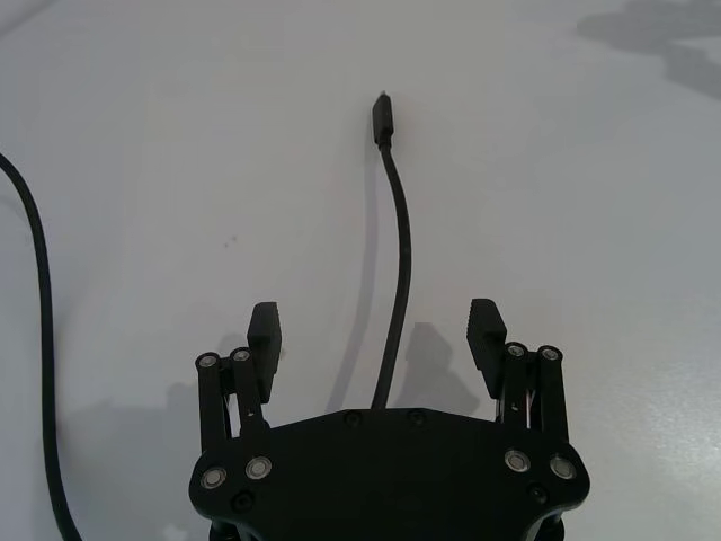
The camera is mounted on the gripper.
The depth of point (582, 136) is 275 mm.
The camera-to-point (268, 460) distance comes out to 108 mm.
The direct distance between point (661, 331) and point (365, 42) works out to 252 mm.
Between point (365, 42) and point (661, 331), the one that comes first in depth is point (661, 331).
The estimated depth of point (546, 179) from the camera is 264 mm.
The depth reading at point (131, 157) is 260 mm.
